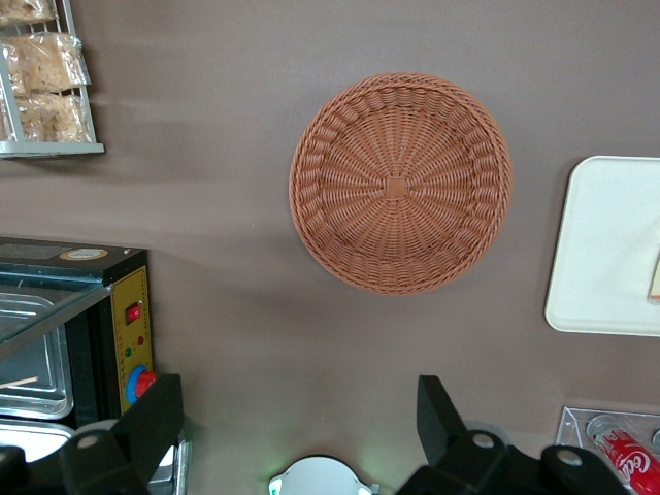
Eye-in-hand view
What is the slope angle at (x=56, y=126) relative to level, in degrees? 14
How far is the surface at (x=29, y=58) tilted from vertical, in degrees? 85
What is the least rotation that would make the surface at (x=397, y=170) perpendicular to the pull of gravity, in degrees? 2
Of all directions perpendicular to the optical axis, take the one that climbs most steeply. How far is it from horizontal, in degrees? 15
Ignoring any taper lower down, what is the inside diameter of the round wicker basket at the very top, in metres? 0.275
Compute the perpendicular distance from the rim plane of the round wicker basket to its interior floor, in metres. 0.046
